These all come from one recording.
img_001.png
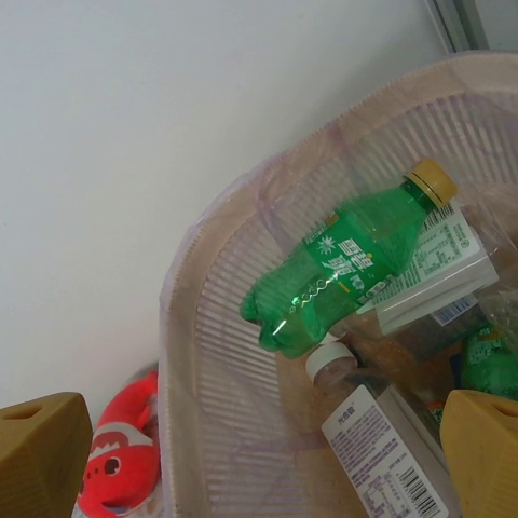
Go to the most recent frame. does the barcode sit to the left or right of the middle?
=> Right
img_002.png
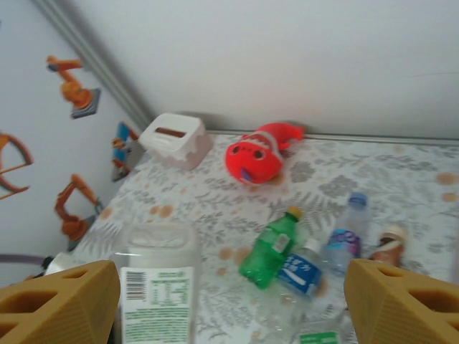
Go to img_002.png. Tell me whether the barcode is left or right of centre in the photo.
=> Left
